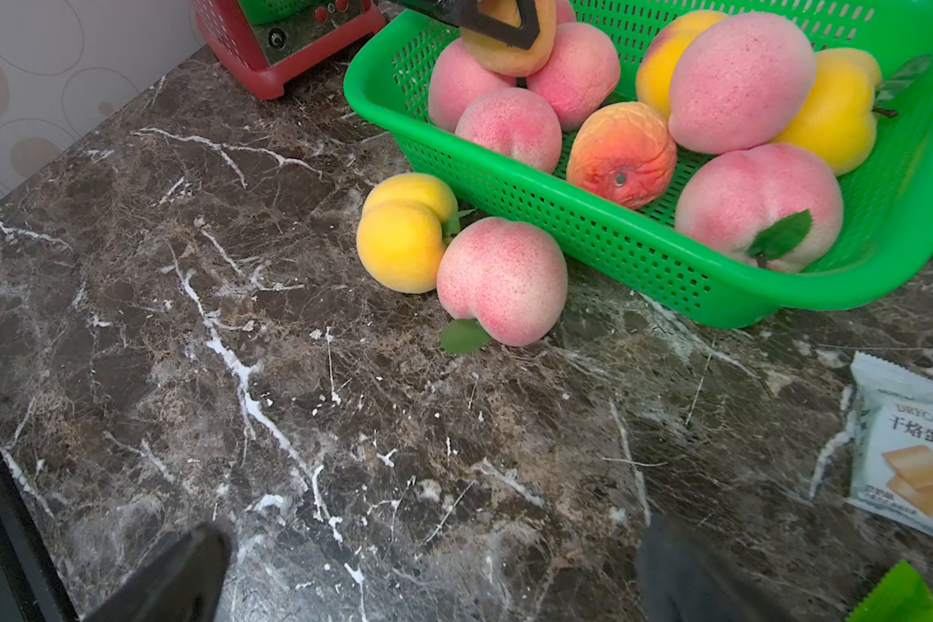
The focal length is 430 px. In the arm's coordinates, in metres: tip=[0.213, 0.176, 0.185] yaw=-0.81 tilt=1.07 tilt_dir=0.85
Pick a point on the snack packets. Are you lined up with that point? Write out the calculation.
Snack packets: at (919, 453)
Where the gripper would land, going straight down: (495, 586)
Error right in the picture ≈ 0.220 m
Error up in the picture ≈ 0.051 m
Picture right, in the arm's axes = (cos(yaw), sin(yaw)) = (cos(-0.81), sin(-0.81)) = (0.689, -0.724)
Picture up, in the arm's axes = (-sin(yaw), cos(yaw)) = (0.724, 0.689)
Move = error right × picture right + error up × picture up = 0.220 × (0.689, -0.724) + 0.051 × (0.724, 0.689) = (0.189, -0.124) m
New position = tip + move = (0.213, 0.176) + (0.189, -0.124) = (0.402, 0.052) m
Distance to move = √(0.189² + (-0.124)²) = 0.226 m
Lined up (within 0.02 m)? 0.226 ≥ 0.02, so no
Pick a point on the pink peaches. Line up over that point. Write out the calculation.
Pink peaches: at (511, 125)
Where the gripper would land, going straight down: (495, 586)
Error right in the picture ≈ 0.035 m
Error up in the picture ≈ 0.258 m
Picture right, in the arm's axes = (cos(yaw), sin(yaw)) = (cos(-0.81), sin(-0.81)) = (0.689, -0.724)
Picture up, in the arm's axes = (-sin(yaw), cos(yaw)) = (0.724, 0.689)
Move = error right × picture right + error up × picture up = 0.035 × (0.689, -0.724) + 0.258 × (0.724, 0.689) = (0.211, 0.152) m
New position = tip + move = (0.213, 0.176) + (0.211, 0.152) = (0.424, 0.328) m
Distance to move = √(0.211² + 0.152²) = 0.260 m
Lined up already (within 0.02 m)? 0.260 ≥ 0.02, so no
